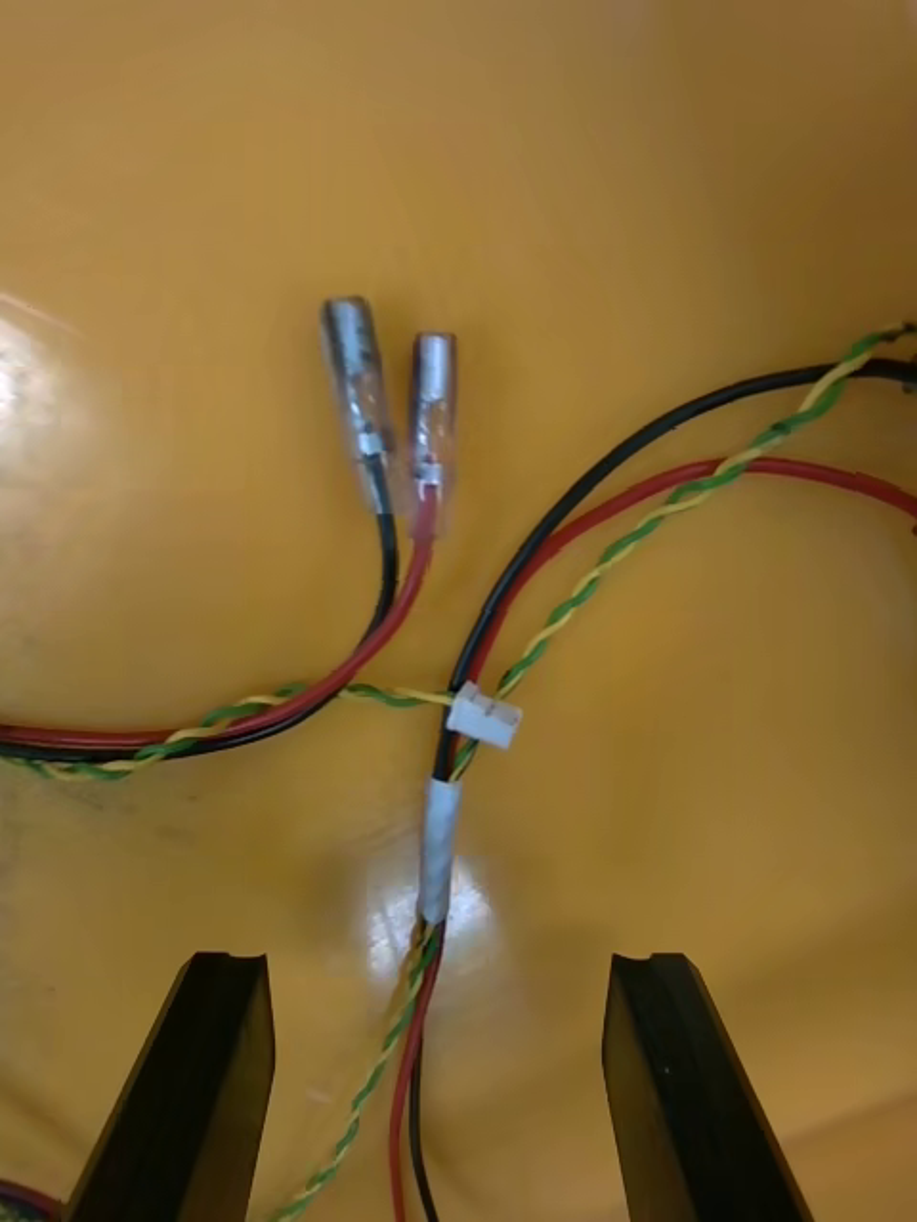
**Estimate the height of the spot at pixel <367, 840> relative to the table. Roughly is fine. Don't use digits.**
Zero centimetres

